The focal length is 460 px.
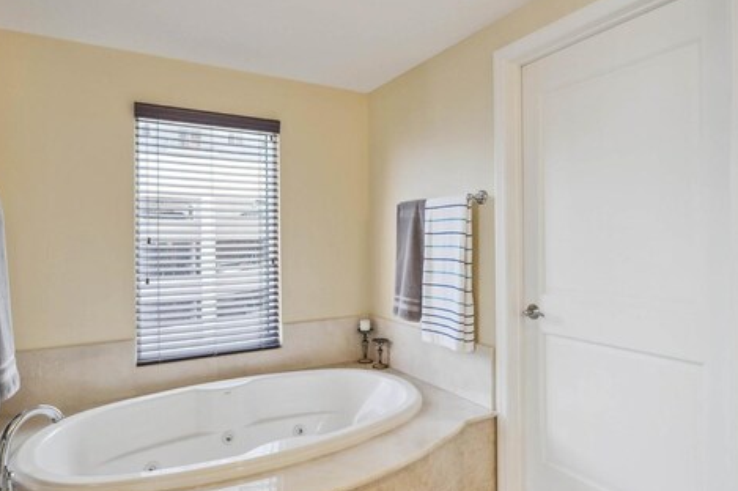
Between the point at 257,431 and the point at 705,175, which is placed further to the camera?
the point at 257,431

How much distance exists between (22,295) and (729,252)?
276 centimetres

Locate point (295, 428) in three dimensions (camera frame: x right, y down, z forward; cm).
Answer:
(-41, 100, 254)

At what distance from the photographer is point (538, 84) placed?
2020 mm

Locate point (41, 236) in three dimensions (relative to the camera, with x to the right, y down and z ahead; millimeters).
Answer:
(-1538, -41, 2135)

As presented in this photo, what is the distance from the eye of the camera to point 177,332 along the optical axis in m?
2.49

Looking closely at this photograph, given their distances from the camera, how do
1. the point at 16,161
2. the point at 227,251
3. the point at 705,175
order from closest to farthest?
1. the point at 705,175
2. the point at 16,161
3. the point at 227,251

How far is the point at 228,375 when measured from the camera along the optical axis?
8.50 feet

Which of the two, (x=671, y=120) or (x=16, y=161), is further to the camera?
(x=16, y=161)

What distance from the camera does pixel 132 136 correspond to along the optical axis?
2338 millimetres

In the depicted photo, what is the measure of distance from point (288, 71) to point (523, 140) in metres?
1.38

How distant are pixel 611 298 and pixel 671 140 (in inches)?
23.3

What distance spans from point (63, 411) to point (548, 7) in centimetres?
278

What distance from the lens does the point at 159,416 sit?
86.3 inches

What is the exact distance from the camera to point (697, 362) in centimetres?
153

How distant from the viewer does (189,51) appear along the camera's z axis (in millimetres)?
2335

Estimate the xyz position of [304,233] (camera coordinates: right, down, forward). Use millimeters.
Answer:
(-403, -73, 2857)

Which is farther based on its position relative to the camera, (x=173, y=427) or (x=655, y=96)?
(x=173, y=427)

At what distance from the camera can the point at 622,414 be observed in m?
1.76

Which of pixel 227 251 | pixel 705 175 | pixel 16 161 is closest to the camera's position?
pixel 705 175

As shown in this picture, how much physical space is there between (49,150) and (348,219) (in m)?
1.65

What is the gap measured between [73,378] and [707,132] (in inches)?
109

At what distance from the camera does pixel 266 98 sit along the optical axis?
2717 mm
